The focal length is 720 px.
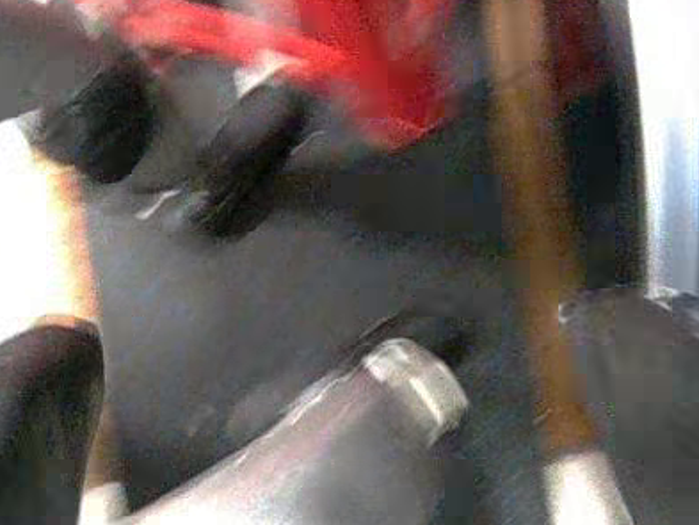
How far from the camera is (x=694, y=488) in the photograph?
7.8 centimetres

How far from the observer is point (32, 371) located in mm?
72

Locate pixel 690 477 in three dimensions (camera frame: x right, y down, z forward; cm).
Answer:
(3.6, 2.3, 7.9)

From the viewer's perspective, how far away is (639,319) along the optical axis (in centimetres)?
9.0

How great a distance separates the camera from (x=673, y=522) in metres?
0.08

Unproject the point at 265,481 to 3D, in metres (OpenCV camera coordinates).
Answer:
(-0.021, 0.054, 0.174)

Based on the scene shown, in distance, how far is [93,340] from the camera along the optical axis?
9.8 cm

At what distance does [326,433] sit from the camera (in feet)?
0.66

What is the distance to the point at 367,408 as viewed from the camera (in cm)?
22.3

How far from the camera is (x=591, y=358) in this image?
3.92 inches

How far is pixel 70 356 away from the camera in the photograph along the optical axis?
8.5 cm

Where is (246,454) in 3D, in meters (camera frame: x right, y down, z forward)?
(-0.030, 0.055, 0.202)
